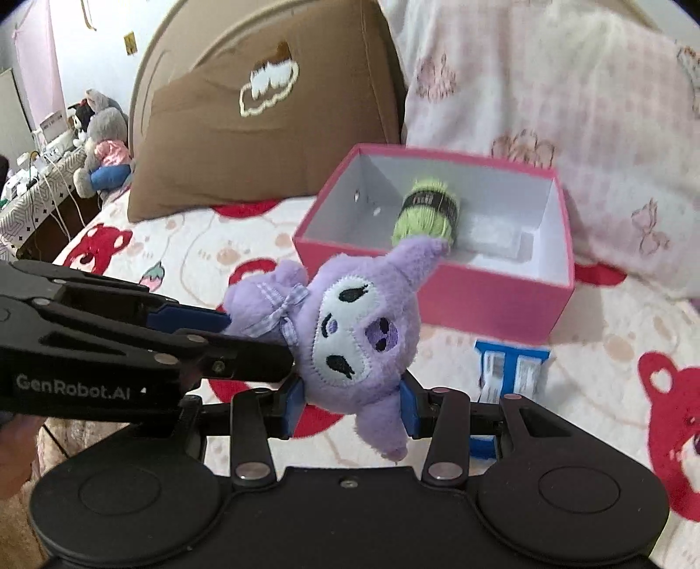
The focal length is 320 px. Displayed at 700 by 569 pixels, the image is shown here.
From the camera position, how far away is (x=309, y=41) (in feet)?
1.303

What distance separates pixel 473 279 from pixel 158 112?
2.689 feet

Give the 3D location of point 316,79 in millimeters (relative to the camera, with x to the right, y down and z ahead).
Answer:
(-48, -351, 423)

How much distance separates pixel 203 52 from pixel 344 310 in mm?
809

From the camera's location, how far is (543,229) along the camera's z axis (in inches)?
15.43

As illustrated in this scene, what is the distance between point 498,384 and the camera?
0.289 meters

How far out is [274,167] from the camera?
1.710ft

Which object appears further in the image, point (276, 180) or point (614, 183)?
point (276, 180)

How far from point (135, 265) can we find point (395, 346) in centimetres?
61.8

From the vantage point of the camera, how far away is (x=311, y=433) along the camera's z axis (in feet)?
1.038

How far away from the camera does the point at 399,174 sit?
446 millimetres

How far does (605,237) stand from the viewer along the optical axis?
1.119ft

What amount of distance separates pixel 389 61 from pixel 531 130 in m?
0.260

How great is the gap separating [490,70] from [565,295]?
31.3 centimetres

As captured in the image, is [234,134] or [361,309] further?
[234,134]

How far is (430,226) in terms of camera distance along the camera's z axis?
1.232 ft

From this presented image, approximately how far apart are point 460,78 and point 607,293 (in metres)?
0.355

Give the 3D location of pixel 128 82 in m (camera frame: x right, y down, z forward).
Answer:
(-0.803, -0.813, 0.780)

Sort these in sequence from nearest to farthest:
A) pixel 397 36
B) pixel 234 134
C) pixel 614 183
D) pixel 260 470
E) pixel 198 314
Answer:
pixel 260 470
pixel 198 314
pixel 614 183
pixel 397 36
pixel 234 134

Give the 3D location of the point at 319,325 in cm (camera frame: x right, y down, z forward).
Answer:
(-1.2, 0.9, 13.4)

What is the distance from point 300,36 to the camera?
0.399 m

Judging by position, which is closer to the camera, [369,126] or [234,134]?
[369,126]

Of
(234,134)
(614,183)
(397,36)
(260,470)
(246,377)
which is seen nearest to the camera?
(260,470)
